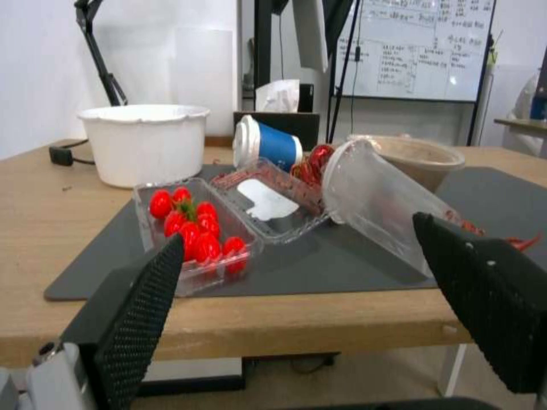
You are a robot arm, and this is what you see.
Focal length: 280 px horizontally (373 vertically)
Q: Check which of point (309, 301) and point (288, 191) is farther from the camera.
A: point (288, 191)
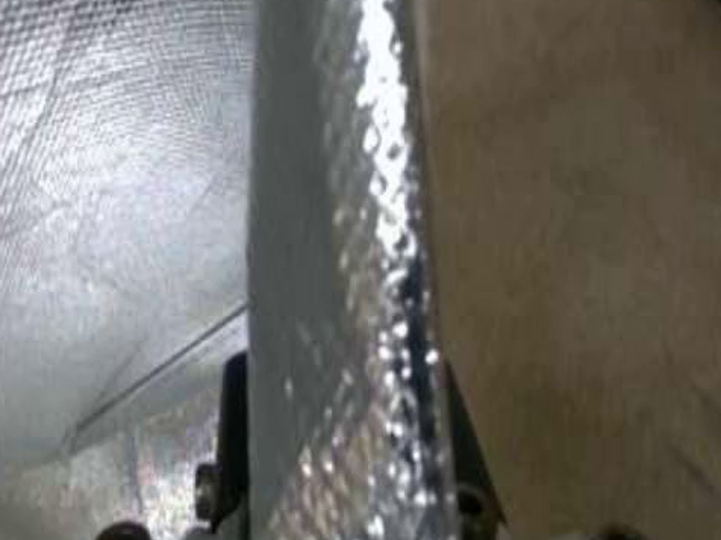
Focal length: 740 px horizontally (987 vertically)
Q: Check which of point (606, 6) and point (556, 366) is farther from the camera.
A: point (606, 6)
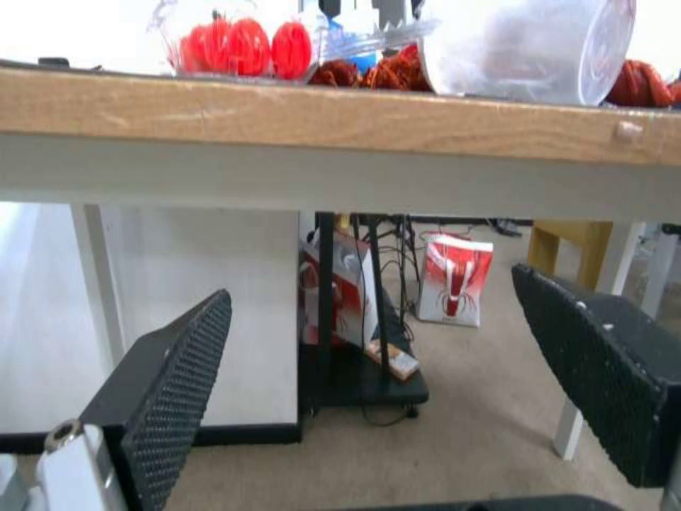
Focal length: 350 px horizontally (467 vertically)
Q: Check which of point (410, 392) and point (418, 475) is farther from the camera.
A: point (410, 392)
